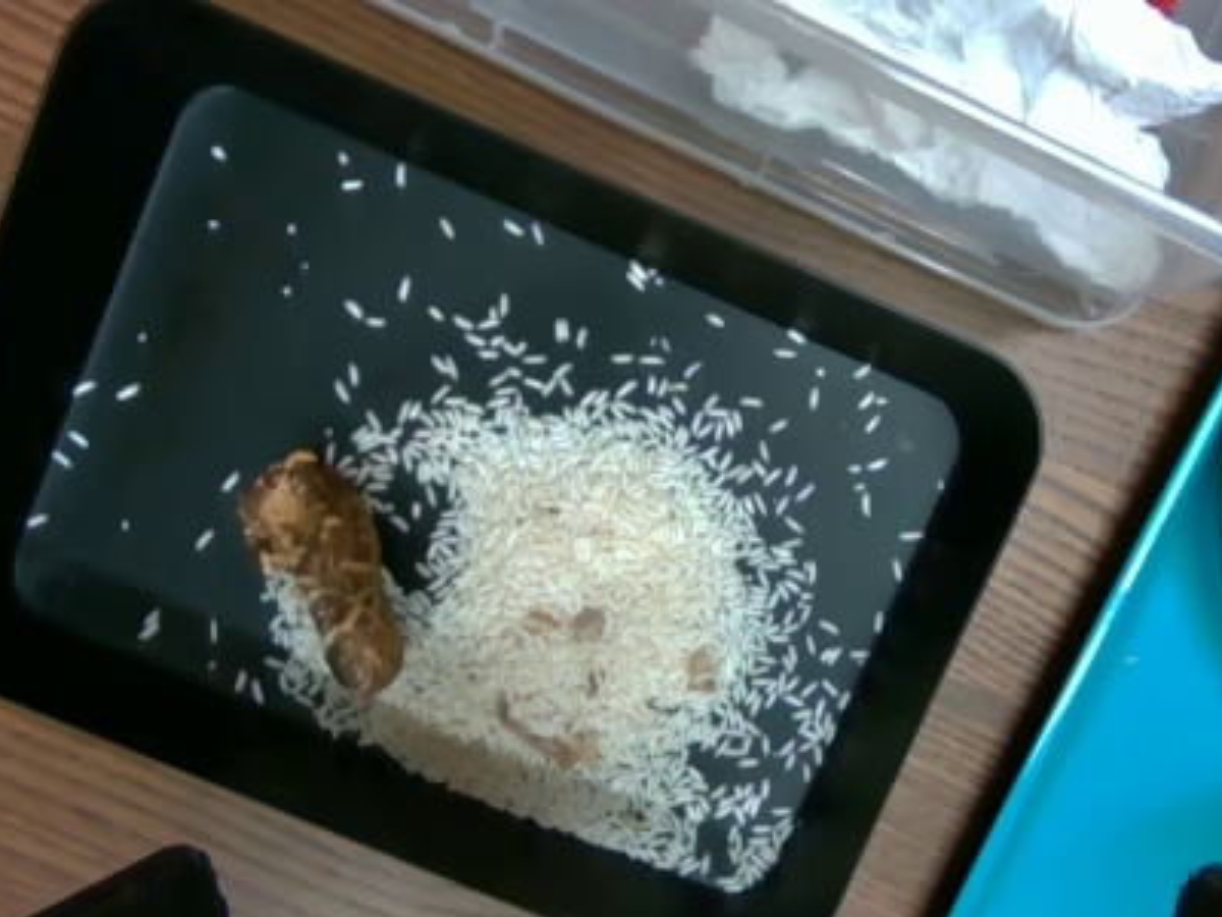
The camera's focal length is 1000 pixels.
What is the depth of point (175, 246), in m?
0.284
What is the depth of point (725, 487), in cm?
29.4
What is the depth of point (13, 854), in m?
0.303
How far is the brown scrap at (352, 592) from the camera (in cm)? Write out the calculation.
Actual size ≈ 6.5 cm
Opposite edges: (269, 469), (403, 667)
Apparent size = √((403 - 269)² + (667 - 469)²) = 239 px
Depth = focal length · actual size / apparent size = 1000 · 6.5 / 239 = 27.2 cm
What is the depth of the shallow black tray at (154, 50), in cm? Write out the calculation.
Actual size ≈ 19.7 cm
Opposite edges: (321, 822), (582, 176)
Apparent size = √((582 - 321)² + (822 - 176)²) = 697 px
Depth = focal length · actual size / apparent size = 1000 · 19.7 / 697 = 28.3 cm
